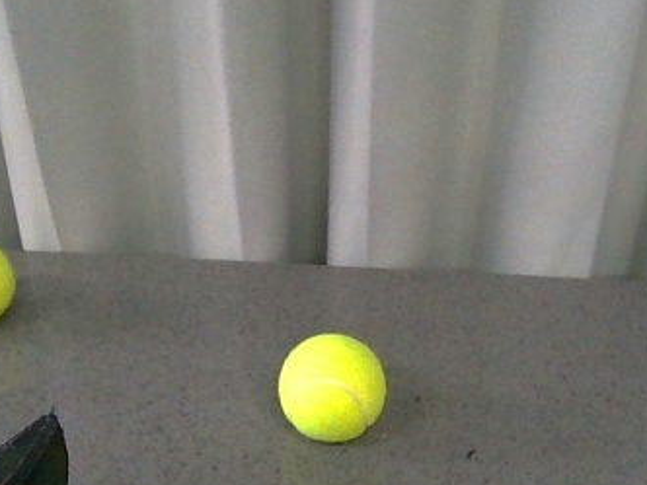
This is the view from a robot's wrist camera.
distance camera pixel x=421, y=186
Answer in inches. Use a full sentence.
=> Seen from the camera, pixel x=421, y=186 lies at a depth of 26.1 inches.
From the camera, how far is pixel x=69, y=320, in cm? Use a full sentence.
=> In camera coordinates, pixel x=69, y=320 has a depth of 61.0 centimetres.
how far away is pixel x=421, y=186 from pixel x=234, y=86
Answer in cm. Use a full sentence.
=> The distance separating pixel x=234, y=86 and pixel x=421, y=186 is roughly 17.7 centimetres.
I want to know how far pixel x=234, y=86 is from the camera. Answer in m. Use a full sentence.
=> The z-distance from the camera to pixel x=234, y=86 is 0.614 metres.
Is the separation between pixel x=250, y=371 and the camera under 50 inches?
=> Yes.
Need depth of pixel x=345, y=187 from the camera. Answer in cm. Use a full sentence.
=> From where the picture was taken, pixel x=345, y=187 is about 65.9 centimetres away.
